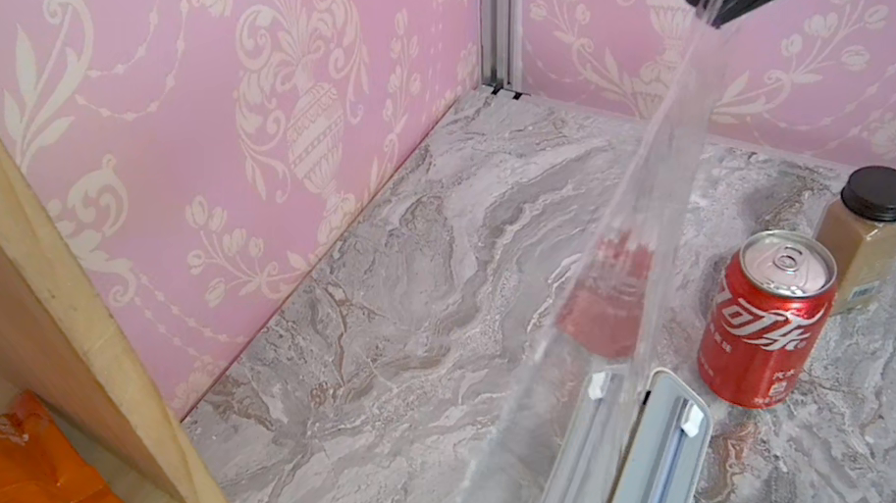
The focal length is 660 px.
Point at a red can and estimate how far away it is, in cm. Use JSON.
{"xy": [779, 276], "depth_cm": 41.4}
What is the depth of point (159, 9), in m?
0.44
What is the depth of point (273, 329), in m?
0.61
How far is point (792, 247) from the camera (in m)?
0.43
